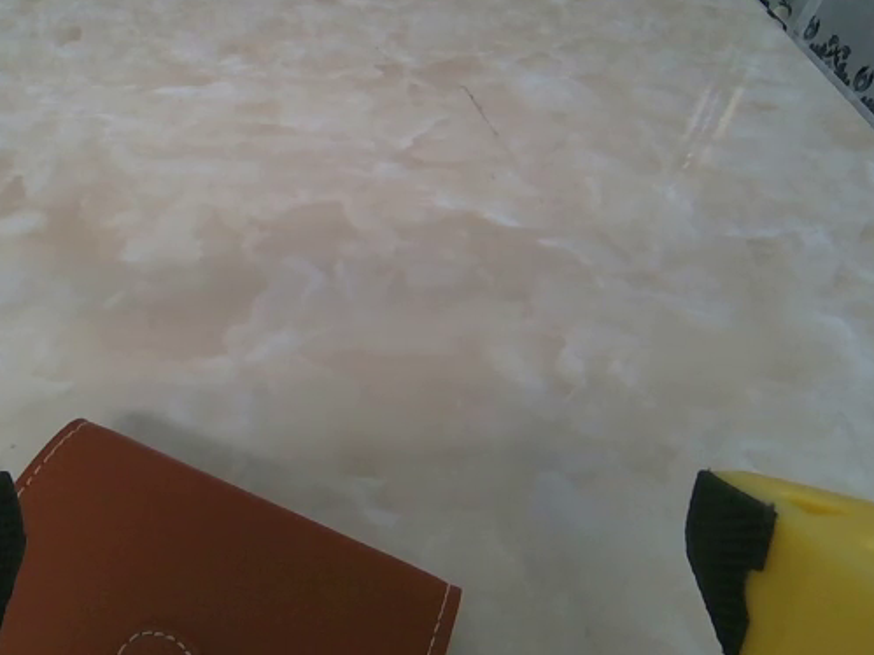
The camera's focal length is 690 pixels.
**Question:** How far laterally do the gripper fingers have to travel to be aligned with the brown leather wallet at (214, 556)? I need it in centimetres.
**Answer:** Approximately 3.2 centimetres left.

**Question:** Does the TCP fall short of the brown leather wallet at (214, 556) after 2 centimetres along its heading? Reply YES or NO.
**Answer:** YES

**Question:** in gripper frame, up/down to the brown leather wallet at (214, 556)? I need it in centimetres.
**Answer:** Target offset 5.7 centimetres down.

